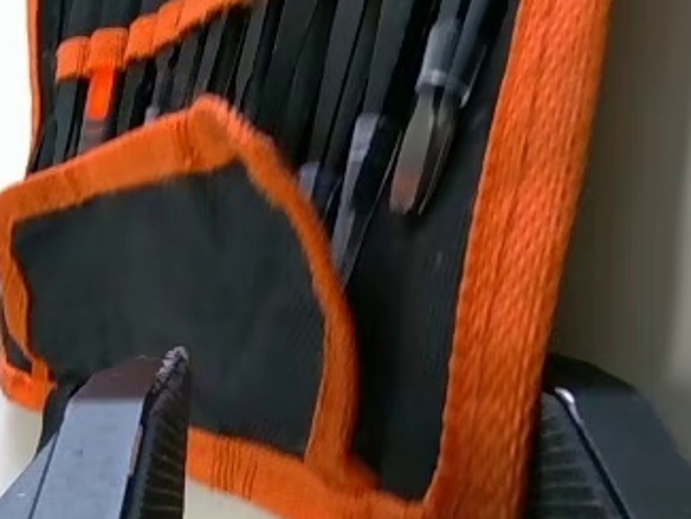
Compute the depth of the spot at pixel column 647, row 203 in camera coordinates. 103 millimeters.
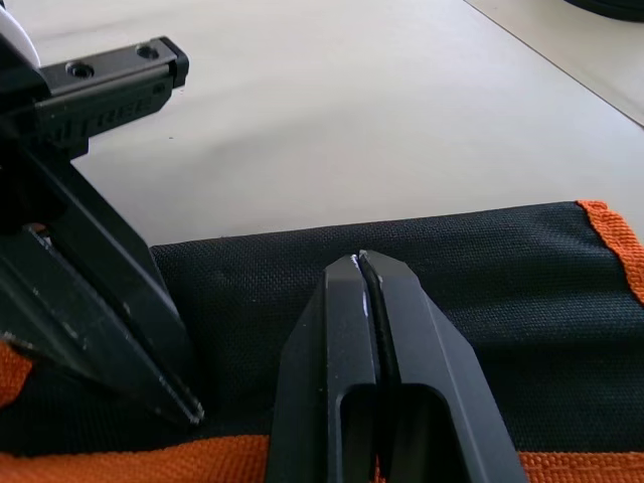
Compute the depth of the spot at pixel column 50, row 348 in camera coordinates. 76 millimeters.
